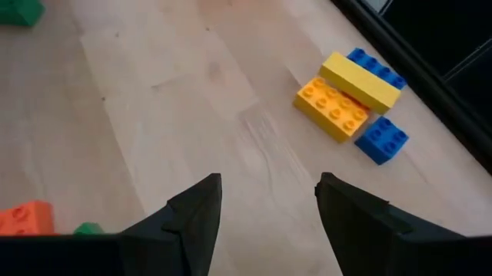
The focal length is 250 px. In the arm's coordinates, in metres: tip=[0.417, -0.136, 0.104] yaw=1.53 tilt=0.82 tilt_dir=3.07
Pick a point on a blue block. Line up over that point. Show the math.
Blue block: pixel (381, 141)
Spot straight below the gripper: (254, 220)
Offset right in the image ≈ 0.114 m
Offset up in the image ≈ 0.068 m
Image right, in the arm's axes = (cos(yaw), sin(yaw)) = (cos(1.53), sin(1.53)) = (0.041, 0.999)
Image up, in the arm's axes = (-sin(yaw), cos(yaw)) = (-0.999, 0.041)
Move = offset right × image right + offset up × image up = 0.114 × (0.041, 0.999) + 0.068 × (-0.999, 0.041) = (-0.063, 0.117) m
Target = tip + move = (0.417, -0.136) + (-0.063, 0.117) = (0.354, -0.019) m
Length of the move = √((-0.063)² + 0.117²) = 0.133 m
Lined up before moving (within 0.02 m)? 0.133 ≥ 0.02, so no
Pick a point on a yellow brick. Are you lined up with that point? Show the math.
Yellow brick: pixel (377, 94)
Spot straight below the gripper: (254, 220)
Offset right in the image ≈ 0.108 m
Offset up in the image ≈ 0.104 m
Image right, in the arm's axes = (cos(yaw), sin(yaw)) = (cos(1.53), sin(1.53)) = (0.041, 0.999)
Image up, in the arm's axes = (-sin(yaw), cos(yaw)) = (-0.999, 0.041)
Move = offset right × image right + offset up × image up = 0.108 × (0.041, 0.999) + 0.104 × (-0.999, 0.041) = (-0.099, 0.112) m
Target = tip + move = (0.417, -0.136) + (-0.099, 0.112) = (0.318, -0.024) m
Length of the move = √((-0.099)² + 0.112²) = 0.149 m
Lined up (within 0.02 m)? 0.149 ≥ 0.02, so no
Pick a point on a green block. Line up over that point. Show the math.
Green block: pixel (89, 225)
Spot straight below the gripper: (254, 220)
Offset right in the image ≈ -0.122 m
Offset up in the image ≈ -0.009 m
Image right, in the arm's axes = (cos(yaw), sin(yaw)) = (cos(1.53), sin(1.53)) = (0.041, 0.999)
Image up, in the arm's axes = (-sin(yaw), cos(yaw)) = (-0.999, 0.041)
Move = offset right × image right + offset up × image up = -0.122 × (0.041, 0.999) + (-0.009) × (-0.999, 0.041) = (0.004, -0.122) m
Target = tip + move = (0.417, -0.136) + (0.004, -0.122) = (0.421, -0.258) m
Length of the move = √(0.004² + (-0.122)²) = 0.122 m
Lined up before moving (within 0.02 m)? 0.122 ≥ 0.02, so no
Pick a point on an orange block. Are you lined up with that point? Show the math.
Orange block: pixel (26, 219)
Spot straight below the gripper: (254, 220)
Offset right in the image ≈ -0.164 m
Offset up in the image ≈ -0.006 m
Image right, in the arm's axes = (cos(yaw), sin(yaw)) = (cos(1.53), sin(1.53)) = (0.041, 0.999)
Image up, in the arm's axes = (-sin(yaw), cos(yaw)) = (-0.999, 0.041)
Move = offset right × image right + offset up × image up = -0.164 × (0.041, 0.999) + (-0.006) × (-0.999, 0.041) = (-0.001, -0.164) m
Target = tip + move = (0.417, -0.136) + (-0.001, -0.164) = (0.416, -0.300) m
Length of the move = √((-0.001)² + (-0.164)²) = 0.164 m
Lined up (within 0.02 m)? 0.164 ≥ 0.02, so no
